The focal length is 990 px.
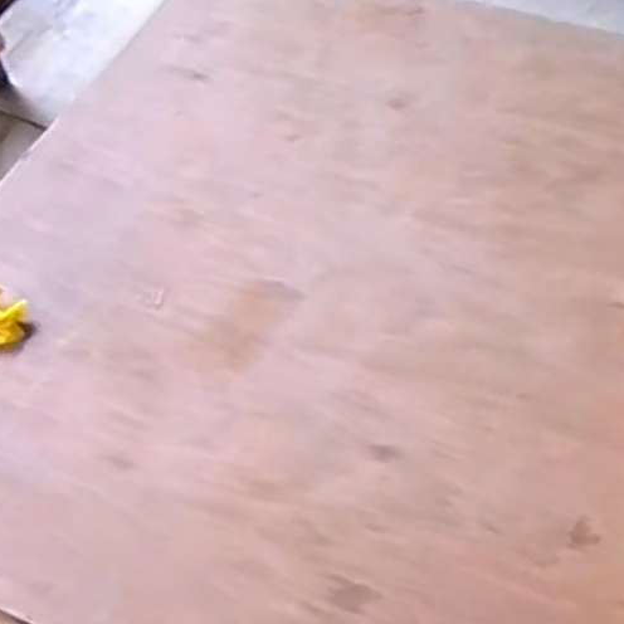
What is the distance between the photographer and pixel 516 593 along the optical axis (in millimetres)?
746

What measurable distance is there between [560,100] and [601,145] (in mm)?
81

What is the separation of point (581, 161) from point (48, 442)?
22.54 inches

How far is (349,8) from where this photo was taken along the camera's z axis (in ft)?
3.88

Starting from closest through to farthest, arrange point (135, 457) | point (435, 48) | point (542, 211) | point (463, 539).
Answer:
1. point (463, 539)
2. point (135, 457)
3. point (542, 211)
4. point (435, 48)

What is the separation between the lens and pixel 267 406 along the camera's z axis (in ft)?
2.89

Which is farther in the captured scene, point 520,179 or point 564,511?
point 520,179

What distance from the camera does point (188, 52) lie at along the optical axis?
1.13 meters

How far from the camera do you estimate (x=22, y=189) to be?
3.570 ft

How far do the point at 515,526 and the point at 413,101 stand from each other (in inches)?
19.68

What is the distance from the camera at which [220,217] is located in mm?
1025

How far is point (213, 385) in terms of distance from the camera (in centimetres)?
90.4

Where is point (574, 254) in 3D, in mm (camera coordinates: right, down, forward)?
(247, -54, 913)

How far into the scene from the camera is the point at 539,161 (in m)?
0.99

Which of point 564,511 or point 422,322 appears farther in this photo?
point 422,322

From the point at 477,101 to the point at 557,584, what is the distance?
539mm

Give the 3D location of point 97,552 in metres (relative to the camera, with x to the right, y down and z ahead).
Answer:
(-0.163, 0.185, 0.804)

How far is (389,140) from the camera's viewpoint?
1027 mm

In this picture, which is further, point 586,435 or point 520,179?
point 520,179

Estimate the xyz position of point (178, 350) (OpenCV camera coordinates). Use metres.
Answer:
(-0.122, 0.035, 0.942)

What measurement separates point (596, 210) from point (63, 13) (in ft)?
6.97

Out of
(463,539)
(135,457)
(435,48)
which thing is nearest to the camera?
(463,539)

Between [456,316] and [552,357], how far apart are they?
0.313 feet
